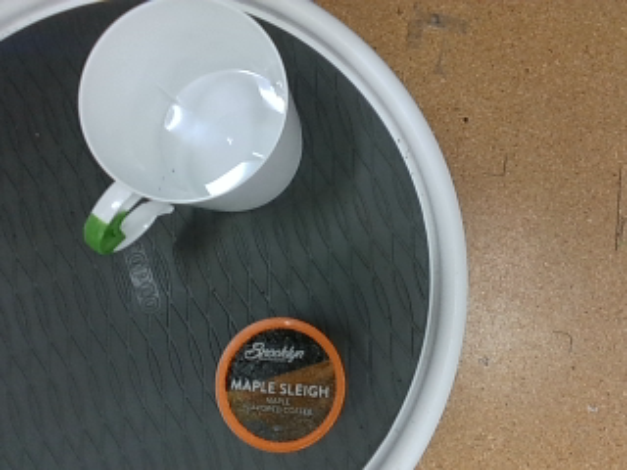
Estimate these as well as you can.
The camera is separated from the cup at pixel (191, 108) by 28 cm.
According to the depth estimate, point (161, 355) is 28 cm from the camera.
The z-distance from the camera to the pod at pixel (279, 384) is 23 cm.
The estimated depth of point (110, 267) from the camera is 29 cm.
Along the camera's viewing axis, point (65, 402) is 28 cm out.
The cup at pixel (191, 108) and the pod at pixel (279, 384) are 13 cm apart.
